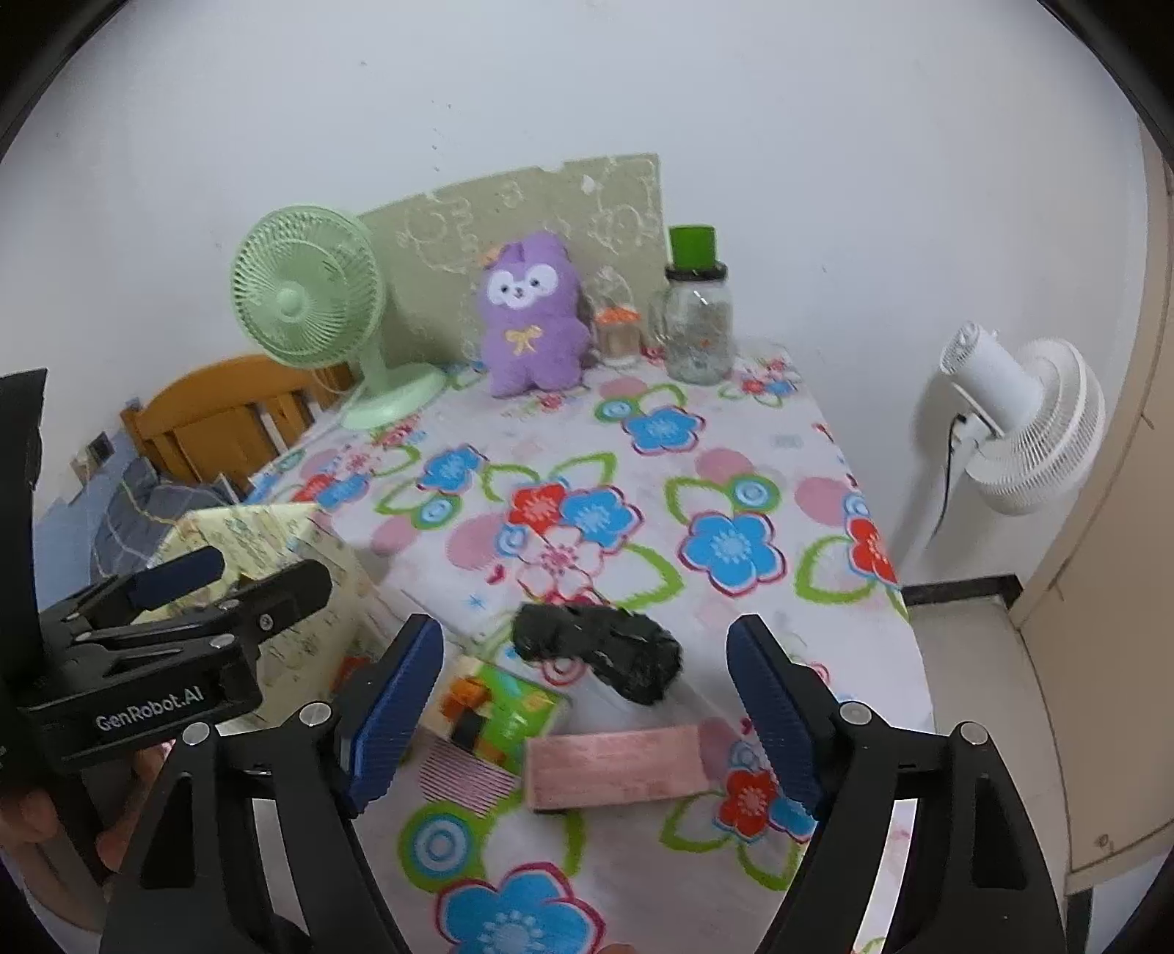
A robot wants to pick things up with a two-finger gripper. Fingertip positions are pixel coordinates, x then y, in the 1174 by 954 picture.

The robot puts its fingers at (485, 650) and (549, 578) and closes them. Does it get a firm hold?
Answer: No

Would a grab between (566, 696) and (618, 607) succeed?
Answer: Yes

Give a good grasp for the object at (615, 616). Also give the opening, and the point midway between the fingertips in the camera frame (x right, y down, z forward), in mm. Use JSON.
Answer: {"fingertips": [[558, 709], [624, 597]], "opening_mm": 88, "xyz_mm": [6, 90, 265]}

